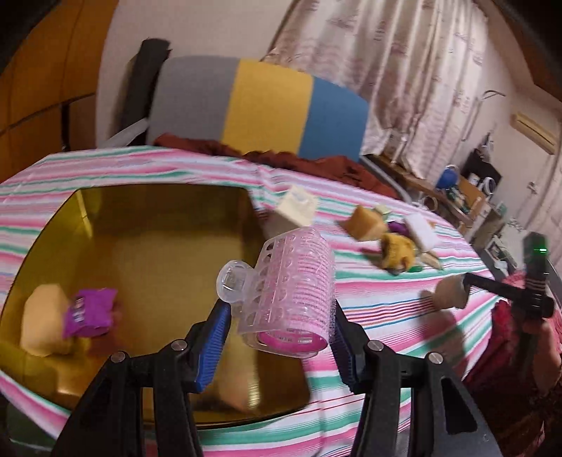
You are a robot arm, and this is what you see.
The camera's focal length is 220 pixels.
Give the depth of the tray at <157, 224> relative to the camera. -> Estimated at 26.6 cm.
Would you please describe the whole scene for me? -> A gripper holds a translucent pink container above a bed with a striped sheet, next to an open gold-coloured box with a few small items inside. Several other small objects lie further along the bed, and another black gripper is holding a pale object at the right. Behind them are a headboard with grey, yellow and blue panels, patterned curtains and a cluttered table.
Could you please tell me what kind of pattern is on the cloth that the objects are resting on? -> Colourful stripes
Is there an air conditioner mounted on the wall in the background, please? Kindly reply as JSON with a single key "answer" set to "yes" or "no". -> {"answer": "yes"}
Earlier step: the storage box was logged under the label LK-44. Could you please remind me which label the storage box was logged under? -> LK-44
